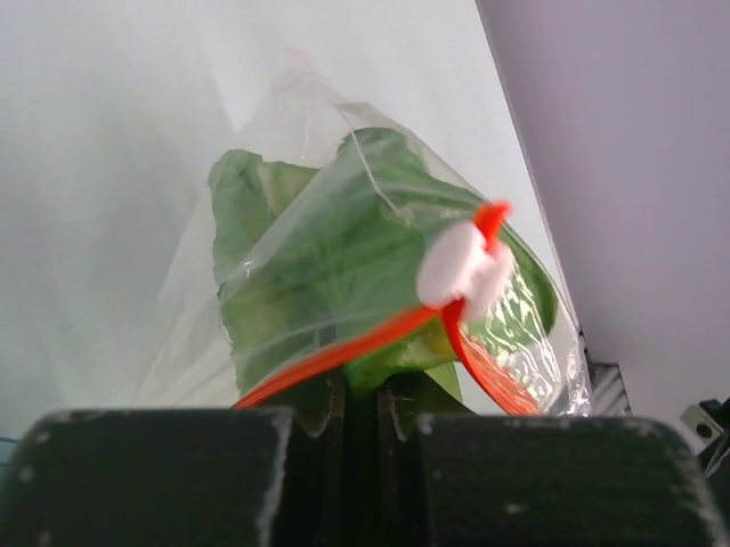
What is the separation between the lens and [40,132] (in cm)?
30.2

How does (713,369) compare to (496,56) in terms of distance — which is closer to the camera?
(713,369)

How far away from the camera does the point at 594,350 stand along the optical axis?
758mm

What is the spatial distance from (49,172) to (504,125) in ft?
1.79

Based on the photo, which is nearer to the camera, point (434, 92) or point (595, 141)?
point (434, 92)

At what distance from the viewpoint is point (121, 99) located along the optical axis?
33.5 cm

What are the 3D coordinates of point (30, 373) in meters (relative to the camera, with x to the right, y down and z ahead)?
(-0.218, 0.062, 0.284)

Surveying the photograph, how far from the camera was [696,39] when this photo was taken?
1.743ft

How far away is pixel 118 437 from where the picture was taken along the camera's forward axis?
3.3 cm

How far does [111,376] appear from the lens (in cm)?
31.1

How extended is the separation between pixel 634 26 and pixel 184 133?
57.5cm

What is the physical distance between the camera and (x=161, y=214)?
13.53 inches

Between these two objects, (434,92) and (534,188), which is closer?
(434,92)

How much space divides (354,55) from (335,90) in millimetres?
55

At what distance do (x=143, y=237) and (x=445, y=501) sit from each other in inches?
13.91

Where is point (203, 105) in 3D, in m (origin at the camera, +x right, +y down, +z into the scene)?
(-0.139, -0.145, 0.373)

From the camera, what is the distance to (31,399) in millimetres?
283
